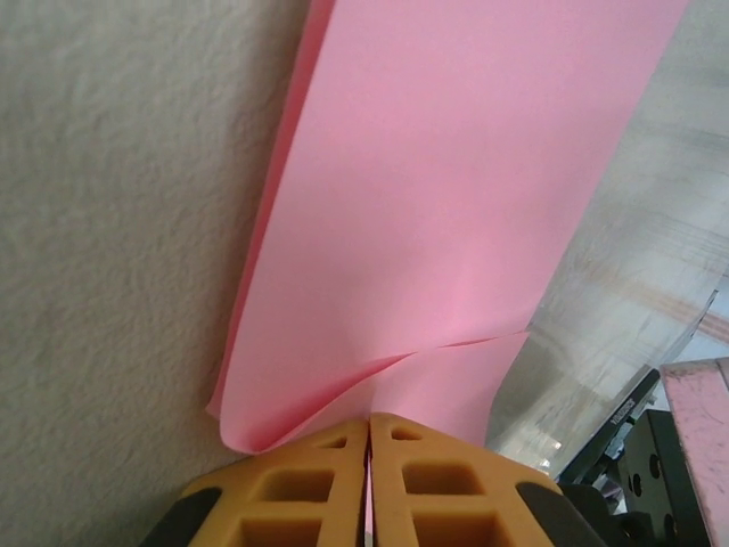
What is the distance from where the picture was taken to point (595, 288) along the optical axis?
16.8 centimetres

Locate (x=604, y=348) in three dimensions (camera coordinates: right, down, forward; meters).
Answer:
(0.129, 0.041, 0.233)

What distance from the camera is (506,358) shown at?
5.08 inches

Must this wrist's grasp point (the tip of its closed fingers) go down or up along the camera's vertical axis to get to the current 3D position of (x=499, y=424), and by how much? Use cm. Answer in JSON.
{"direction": "down", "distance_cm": 2.3}

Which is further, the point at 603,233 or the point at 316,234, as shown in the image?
the point at 603,233

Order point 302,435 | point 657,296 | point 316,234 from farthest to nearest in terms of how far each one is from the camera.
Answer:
point 657,296 > point 302,435 > point 316,234

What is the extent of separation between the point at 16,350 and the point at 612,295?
20.7cm

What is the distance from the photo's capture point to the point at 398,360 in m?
0.09

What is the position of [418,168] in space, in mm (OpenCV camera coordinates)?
(9, -16, 68)

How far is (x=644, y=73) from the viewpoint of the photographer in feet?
0.36

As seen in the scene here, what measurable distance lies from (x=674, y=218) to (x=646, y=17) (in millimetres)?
147

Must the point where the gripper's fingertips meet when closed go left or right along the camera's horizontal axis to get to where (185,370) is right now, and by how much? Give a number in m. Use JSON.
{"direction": "left", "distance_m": 0.023}

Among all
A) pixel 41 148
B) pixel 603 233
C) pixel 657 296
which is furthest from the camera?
pixel 657 296

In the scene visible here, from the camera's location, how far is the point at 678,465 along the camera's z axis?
12.3 centimetres

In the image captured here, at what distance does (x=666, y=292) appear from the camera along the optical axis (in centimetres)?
29.6

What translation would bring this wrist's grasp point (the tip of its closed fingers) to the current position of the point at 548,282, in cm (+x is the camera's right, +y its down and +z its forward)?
(5.4, -3.1, 3.6)

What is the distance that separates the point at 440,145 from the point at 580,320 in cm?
13.6

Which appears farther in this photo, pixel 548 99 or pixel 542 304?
pixel 542 304

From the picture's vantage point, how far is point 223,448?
0.224 feet

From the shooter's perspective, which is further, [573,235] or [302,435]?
[573,235]

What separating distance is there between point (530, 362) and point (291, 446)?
0.11m

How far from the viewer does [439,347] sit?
3.83 inches

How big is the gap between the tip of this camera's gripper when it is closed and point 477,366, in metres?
0.04

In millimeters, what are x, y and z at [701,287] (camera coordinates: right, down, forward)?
(332, 17, 427)

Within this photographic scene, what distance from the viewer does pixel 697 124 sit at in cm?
16.3
